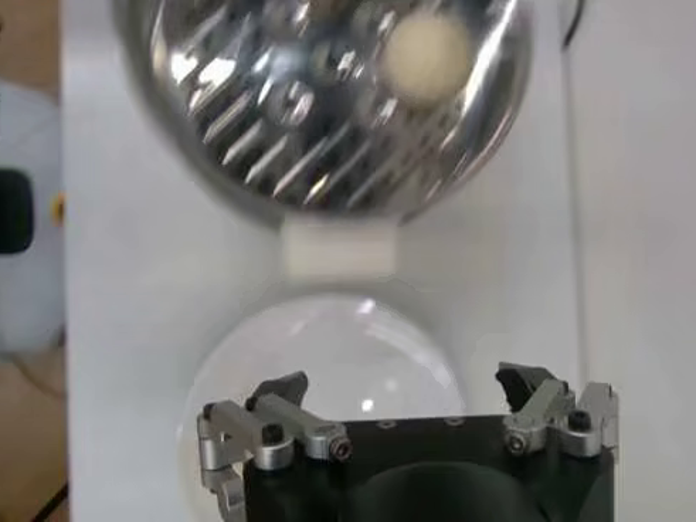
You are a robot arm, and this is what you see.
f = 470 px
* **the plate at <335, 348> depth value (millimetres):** 531
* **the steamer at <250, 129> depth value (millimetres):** 387
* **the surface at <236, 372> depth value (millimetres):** 508
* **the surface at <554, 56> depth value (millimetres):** 591
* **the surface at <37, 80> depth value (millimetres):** 1211
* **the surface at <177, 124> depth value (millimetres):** 359
